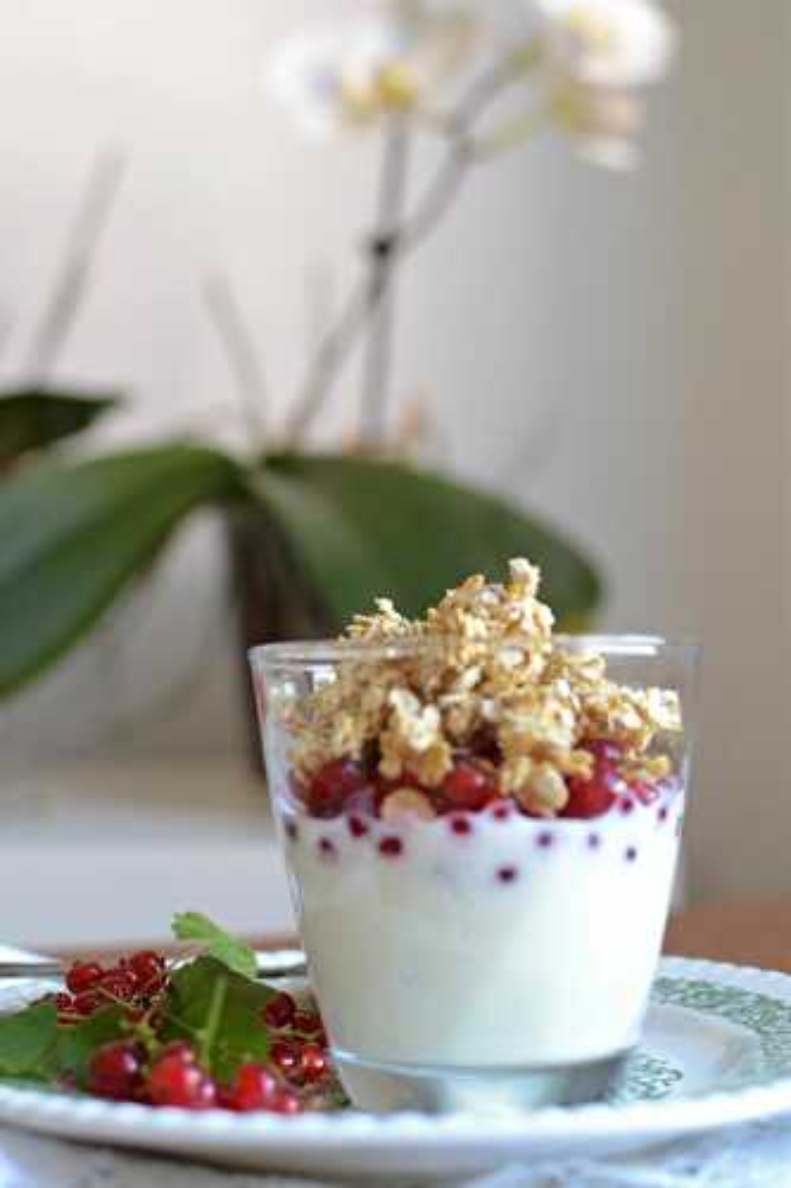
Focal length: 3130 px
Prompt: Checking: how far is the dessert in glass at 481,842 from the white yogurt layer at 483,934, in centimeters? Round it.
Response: 2 cm

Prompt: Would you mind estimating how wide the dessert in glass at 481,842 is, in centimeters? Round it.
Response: 7 cm

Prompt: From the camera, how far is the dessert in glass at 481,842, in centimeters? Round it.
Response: 57 cm

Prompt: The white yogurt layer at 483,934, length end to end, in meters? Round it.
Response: 0.07 m

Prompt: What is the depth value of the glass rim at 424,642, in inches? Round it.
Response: 23 in

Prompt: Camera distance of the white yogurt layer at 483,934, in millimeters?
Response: 578 mm

